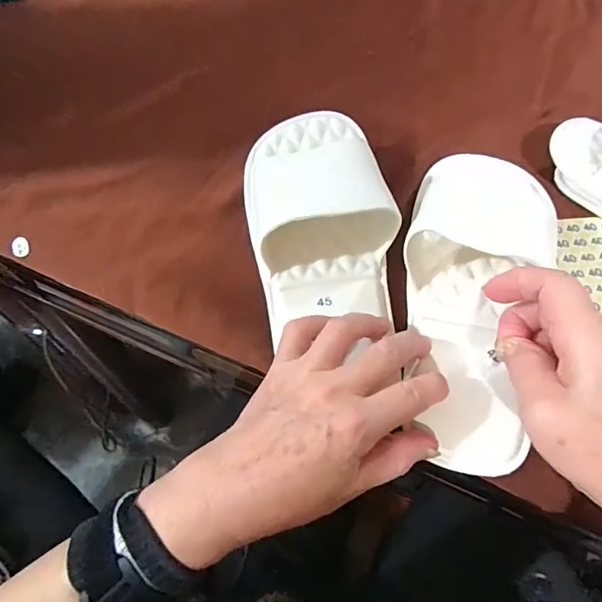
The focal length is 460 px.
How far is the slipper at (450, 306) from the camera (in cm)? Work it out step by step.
Edges: (492, 156), (448, 469)
Real span parallel to the image plane: about 21.4 cm
Span in pixels = sqrt((492 - 448)^2 + (469 - 156)^2) = 316 px
Distance = focal length * real span / span in pixels = 460 * 21.4 / 316 = 31.2 cm
